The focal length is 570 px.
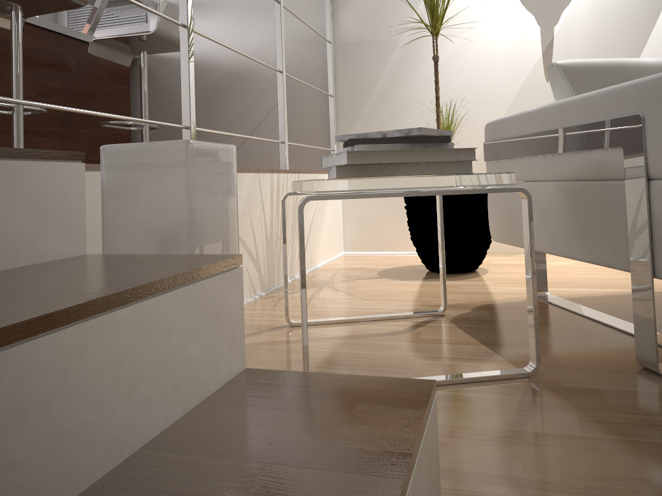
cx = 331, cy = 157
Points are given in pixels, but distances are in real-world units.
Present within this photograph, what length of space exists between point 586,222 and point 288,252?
4.19ft

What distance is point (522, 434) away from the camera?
33.8 inches

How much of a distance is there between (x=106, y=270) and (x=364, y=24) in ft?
8.61

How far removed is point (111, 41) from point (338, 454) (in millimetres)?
2664

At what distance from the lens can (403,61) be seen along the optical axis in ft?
9.94

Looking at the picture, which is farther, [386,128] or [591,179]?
[386,128]

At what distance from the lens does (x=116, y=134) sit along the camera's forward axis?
3280 millimetres

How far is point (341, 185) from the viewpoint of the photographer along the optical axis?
3.49 feet

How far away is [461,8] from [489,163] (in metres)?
1.41

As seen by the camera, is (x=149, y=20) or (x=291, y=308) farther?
(x=149, y=20)

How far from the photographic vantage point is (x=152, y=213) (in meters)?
1.01

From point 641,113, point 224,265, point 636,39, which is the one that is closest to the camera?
point 224,265

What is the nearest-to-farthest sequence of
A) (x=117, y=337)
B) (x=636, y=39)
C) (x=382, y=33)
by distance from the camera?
(x=117, y=337), (x=636, y=39), (x=382, y=33)

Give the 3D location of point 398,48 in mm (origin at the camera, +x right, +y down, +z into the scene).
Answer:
(362, -588, 3038)

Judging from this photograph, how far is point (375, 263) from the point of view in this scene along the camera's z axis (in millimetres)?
2675

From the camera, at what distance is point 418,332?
1446mm

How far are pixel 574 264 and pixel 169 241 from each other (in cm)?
199

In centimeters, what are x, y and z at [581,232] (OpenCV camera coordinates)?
(58, 17, 131)

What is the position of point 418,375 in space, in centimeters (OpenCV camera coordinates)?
(18, 44, 113)

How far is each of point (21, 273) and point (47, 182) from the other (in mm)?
151

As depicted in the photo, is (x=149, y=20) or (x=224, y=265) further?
(x=149, y=20)

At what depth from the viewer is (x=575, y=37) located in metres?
2.79

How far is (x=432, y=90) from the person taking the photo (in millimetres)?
2979
